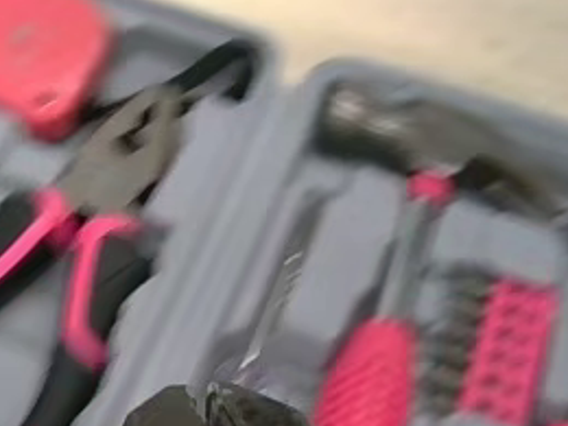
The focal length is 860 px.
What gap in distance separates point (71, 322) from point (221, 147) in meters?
0.074

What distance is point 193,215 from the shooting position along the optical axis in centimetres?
23.9

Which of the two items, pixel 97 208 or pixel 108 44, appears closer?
pixel 97 208

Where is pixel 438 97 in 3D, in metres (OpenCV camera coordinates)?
(0.045, -0.034, 0.280)

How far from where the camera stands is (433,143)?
268 millimetres

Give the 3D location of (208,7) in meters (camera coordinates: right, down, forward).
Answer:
(-0.029, -0.075, 0.328)

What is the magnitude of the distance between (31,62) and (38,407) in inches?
4.59

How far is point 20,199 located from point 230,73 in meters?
0.085

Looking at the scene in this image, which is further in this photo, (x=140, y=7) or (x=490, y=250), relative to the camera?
(x=140, y=7)

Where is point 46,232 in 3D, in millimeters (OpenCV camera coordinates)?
(-63, 5, 225)

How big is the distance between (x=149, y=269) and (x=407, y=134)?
0.297 ft

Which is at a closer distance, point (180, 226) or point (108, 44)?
point (180, 226)

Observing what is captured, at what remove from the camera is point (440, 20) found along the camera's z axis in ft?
1.116

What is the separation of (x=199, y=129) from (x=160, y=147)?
0.045 ft

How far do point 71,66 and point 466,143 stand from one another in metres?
0.121

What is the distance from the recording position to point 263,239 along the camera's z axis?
238mm

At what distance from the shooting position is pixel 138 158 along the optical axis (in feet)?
0.821

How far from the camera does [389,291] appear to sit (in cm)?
23.7

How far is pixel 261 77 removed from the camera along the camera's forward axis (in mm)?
277

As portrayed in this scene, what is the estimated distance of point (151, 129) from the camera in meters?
0.258

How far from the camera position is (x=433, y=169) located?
0.861 ft
